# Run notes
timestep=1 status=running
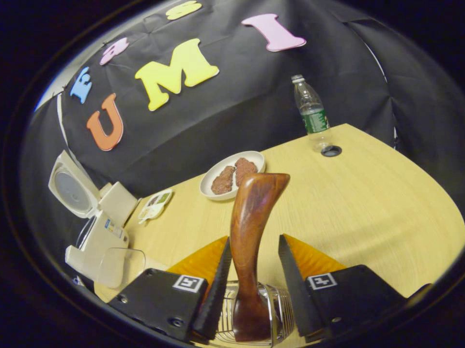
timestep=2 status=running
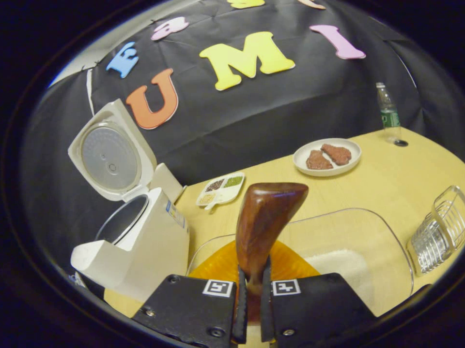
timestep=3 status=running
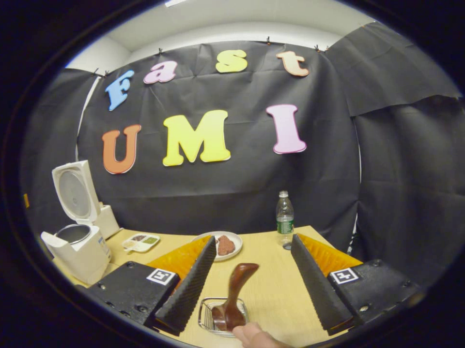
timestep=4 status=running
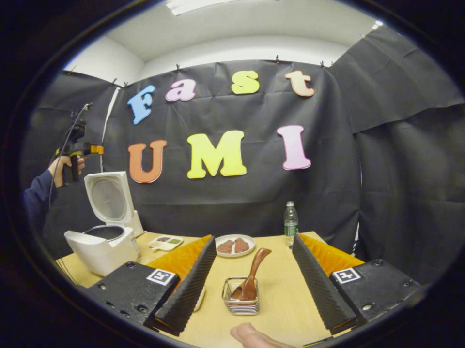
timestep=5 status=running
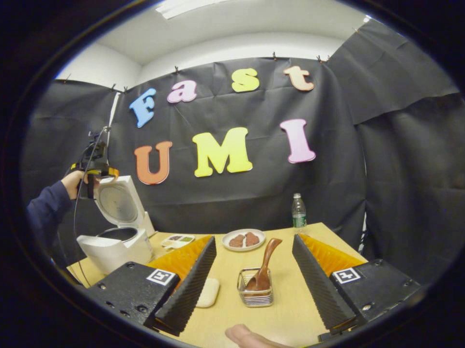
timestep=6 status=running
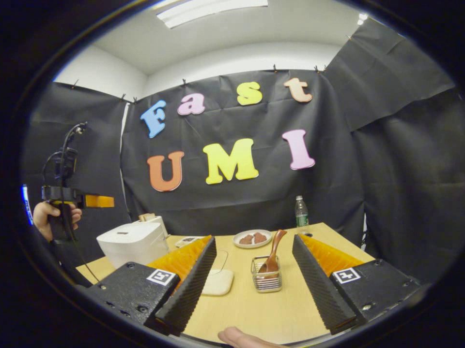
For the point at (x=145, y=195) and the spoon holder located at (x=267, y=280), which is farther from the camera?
The point at (x=145, y=195)
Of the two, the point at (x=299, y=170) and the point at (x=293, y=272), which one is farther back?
The point at (x=299, y=170)
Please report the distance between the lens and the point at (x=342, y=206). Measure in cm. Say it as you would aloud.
Eighty-six centimetres
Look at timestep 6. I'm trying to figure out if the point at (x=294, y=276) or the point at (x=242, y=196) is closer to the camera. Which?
The point at (x=294, y=276)
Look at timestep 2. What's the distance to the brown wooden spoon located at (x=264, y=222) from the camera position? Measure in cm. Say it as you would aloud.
Seven centimetres
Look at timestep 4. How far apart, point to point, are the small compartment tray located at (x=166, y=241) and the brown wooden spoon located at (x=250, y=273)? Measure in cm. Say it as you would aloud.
Fifty-eight centimetres
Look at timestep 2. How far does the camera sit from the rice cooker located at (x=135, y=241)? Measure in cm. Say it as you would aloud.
Sixteen centimetres
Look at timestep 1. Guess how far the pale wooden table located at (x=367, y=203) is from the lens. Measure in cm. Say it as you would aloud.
Seventeen centimetres
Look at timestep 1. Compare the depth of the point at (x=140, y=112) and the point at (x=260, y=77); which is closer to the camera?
The point at (x=260, y=77)
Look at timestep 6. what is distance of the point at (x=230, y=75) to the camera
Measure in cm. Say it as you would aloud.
One hundred eighteen centimetres
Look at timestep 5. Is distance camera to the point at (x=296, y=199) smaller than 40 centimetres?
No
